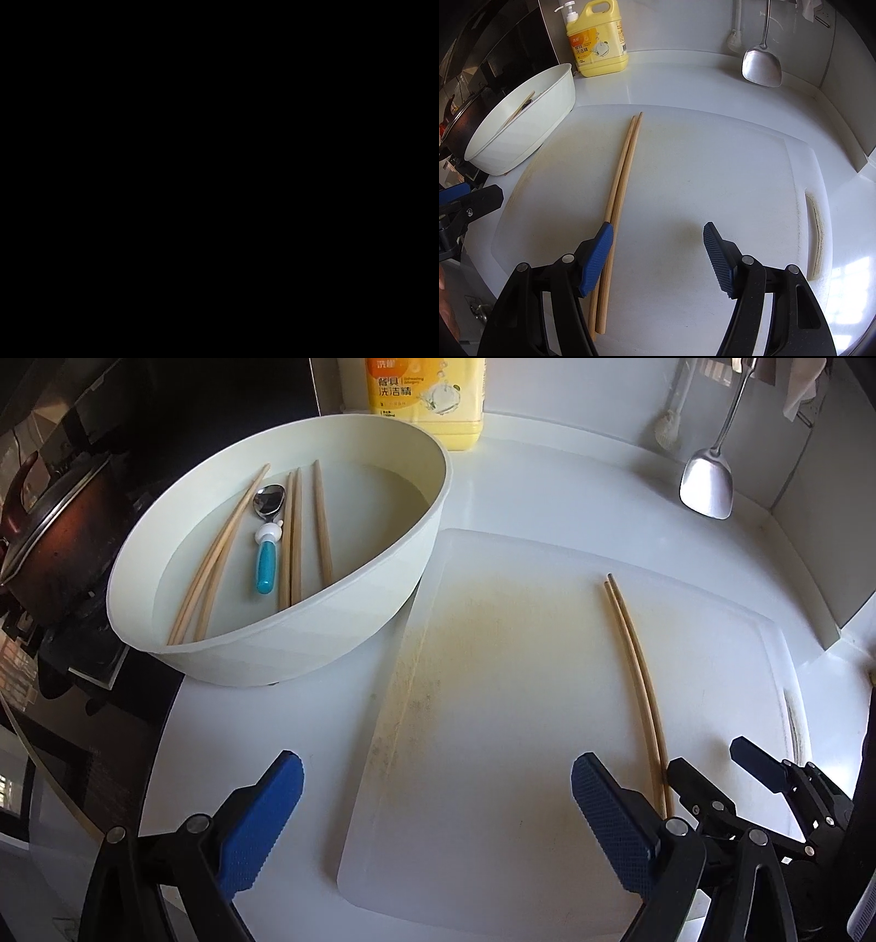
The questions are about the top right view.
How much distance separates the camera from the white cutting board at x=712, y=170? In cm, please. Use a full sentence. The white cutting board at x=712, y=170 sits 15.2 centimeters from the camera.
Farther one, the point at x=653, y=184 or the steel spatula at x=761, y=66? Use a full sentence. Comparing the point at x=653, y=184 with the steel spatula at x=761, y=66, the object at greater depth is the steel spatula at x=761, y=66.
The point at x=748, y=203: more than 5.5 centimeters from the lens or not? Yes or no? yes
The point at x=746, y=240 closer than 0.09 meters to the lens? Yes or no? no
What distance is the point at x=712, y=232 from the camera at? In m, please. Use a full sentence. The range from the camera to the point at x=712, y=232 is 0.097 meters.
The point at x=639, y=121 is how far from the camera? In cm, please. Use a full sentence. The point at x=639, y=121 lies at roughly 19.5 centimeters from the camera.
